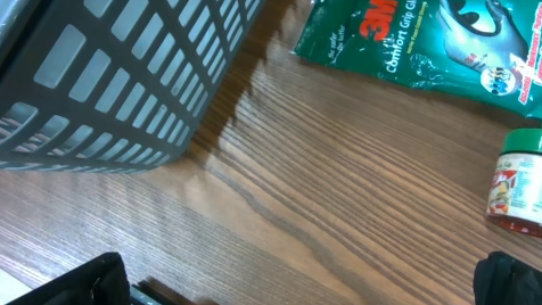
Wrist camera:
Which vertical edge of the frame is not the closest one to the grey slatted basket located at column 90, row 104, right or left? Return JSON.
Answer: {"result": "right"}
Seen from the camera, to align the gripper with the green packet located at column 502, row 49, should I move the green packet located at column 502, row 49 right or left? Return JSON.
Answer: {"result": "left"}
